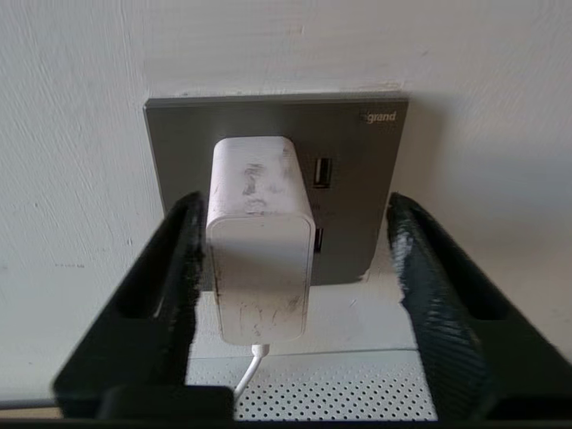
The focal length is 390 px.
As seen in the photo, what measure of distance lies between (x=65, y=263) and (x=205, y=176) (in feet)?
0.30

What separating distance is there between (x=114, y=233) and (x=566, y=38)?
194 mm

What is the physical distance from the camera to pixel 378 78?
143mm

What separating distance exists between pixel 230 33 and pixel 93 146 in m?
0.07

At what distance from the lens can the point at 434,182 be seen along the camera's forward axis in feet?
0.56

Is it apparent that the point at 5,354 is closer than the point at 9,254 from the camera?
No

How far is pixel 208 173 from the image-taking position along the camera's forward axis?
14.5cm

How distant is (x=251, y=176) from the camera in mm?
119

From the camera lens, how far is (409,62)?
14.1 centimetres

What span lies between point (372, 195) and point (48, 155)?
130mm

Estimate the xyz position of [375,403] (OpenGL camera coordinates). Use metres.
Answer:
(0.045, -0.096, -0.196)

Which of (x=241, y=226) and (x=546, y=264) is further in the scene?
(x=546, y=264)

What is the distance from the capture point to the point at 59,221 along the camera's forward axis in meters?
0.17

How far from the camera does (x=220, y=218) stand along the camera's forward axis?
0.340 ft

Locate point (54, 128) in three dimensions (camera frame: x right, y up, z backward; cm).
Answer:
(-8.9, 3.3, -14.2)

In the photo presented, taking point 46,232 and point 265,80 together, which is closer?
point 265,80

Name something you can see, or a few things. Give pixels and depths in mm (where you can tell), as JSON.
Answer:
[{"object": "dark grey wall socket", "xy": [359, 154], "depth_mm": 147}, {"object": "white adapter", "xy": [258, 263]}, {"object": "router", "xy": [335, 387], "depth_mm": 203}]

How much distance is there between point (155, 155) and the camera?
0.14 metres
